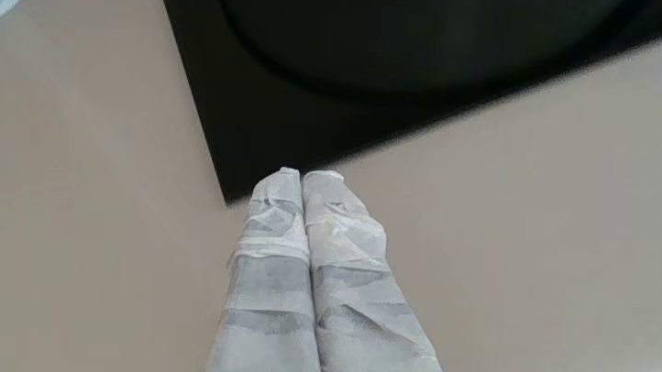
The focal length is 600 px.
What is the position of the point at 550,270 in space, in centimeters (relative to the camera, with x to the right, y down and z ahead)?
(8.7, 3.4, 25.0)

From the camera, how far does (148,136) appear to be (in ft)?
1.004

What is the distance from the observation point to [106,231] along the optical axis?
0.922 ft

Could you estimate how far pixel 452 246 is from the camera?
25.9 centimetres

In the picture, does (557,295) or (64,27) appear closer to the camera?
(557,295)

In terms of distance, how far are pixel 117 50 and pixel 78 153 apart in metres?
0.070

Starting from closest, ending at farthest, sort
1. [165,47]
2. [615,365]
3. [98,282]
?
[615,365] < [98,282] < [165,47]

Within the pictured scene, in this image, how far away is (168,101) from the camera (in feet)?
1.036

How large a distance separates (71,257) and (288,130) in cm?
12.4

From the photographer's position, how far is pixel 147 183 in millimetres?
292

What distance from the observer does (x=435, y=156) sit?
0.922ft

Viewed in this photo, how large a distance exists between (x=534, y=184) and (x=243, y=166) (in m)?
0.130

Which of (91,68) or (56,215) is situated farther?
(91,68)

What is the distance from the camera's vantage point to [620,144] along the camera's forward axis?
10.77 inches

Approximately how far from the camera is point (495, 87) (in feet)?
0.960

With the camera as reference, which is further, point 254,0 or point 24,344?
point 254,0

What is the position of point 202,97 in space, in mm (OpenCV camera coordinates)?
(-69, -47, 311)

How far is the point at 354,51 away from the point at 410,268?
0.393 ft

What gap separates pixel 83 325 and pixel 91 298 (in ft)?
0.044

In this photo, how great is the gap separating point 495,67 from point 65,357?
0.242m

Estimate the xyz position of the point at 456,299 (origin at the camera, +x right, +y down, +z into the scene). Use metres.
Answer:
(0.050, 0.046, 0.248)

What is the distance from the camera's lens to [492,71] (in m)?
0.297

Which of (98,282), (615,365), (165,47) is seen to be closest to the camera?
(615,365)
